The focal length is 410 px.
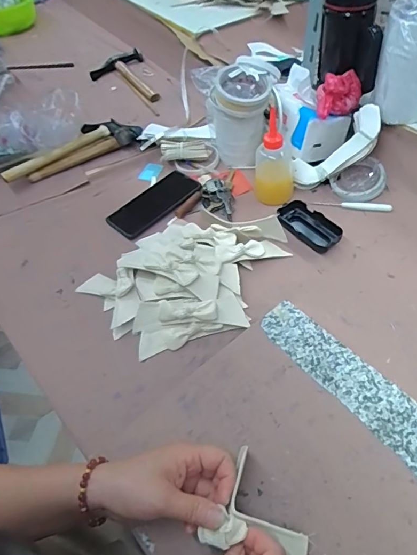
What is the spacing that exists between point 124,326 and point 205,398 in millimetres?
165

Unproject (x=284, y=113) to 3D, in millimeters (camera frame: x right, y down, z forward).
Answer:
(129, -277, 686)

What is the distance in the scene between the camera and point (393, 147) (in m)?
0.673

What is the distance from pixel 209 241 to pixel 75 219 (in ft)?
0.853

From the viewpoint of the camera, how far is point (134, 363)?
0.544m

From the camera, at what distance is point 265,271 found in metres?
0.612

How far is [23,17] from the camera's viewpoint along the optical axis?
4.243ft

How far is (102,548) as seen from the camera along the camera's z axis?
1.480 ft

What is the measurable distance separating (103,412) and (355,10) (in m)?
0.677

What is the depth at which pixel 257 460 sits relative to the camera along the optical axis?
0.419 meters

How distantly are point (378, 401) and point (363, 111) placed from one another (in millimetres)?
466

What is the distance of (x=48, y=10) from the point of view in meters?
1.498

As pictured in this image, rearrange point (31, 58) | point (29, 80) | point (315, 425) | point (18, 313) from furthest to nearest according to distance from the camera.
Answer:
point (31, 58) → point (29, 80) → point (18, 313) → point (315, 425)

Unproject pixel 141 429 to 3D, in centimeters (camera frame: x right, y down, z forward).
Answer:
(-7.3, 16.7, 45.8)

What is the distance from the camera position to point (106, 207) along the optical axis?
740 mm

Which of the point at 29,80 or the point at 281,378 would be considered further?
the point at 29,80

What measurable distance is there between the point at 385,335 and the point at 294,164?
334mm

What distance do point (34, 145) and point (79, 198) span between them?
5.31 inches

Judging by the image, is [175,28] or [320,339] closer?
[320,339]

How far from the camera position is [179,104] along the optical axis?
93.9 centimetres

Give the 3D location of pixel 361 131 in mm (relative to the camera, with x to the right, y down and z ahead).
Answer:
(250, -237, 651)

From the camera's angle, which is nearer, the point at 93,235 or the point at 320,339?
the point at 320,339

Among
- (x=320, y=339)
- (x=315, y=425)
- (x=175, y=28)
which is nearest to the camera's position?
(x=315, y=425)
